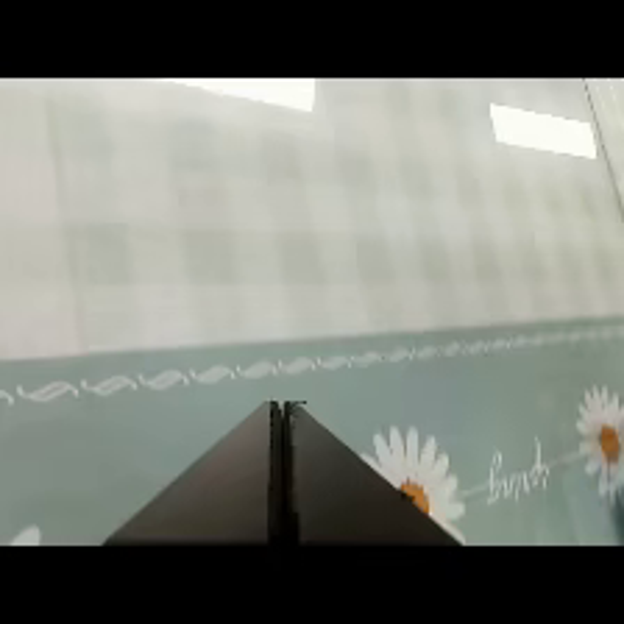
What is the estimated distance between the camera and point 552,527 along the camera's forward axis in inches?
23.26

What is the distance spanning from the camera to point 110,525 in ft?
1.166

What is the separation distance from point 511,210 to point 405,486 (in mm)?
333

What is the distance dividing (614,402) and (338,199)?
0.400 m

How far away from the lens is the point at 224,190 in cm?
46.0

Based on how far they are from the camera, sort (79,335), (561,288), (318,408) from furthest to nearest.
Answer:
(561,288) → (318,408) → (79,335)

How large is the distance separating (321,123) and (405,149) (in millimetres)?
98

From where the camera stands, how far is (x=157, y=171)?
1.414 ft

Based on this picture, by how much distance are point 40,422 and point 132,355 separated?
65 mm

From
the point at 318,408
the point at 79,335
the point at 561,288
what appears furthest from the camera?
the point at 561,288

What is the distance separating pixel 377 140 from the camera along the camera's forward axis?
57.8 centimetres

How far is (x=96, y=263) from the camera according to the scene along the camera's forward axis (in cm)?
38.9

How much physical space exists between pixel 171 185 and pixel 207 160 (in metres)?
0.038

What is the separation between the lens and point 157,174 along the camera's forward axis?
430 mm

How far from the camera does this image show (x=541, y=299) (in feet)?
2.220

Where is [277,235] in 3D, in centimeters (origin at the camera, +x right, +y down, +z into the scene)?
(-1.0, -6.3, 48.0)

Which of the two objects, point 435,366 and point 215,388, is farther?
point 435,366

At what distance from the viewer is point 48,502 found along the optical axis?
33.9 cm

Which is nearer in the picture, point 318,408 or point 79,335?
point 79,335

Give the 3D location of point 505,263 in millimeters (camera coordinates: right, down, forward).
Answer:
(210, -58, 654)

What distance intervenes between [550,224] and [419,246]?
0.756 ft

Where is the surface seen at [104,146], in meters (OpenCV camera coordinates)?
(-0.115, -0.109, 0.411)

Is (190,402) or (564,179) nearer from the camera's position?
(190,402)
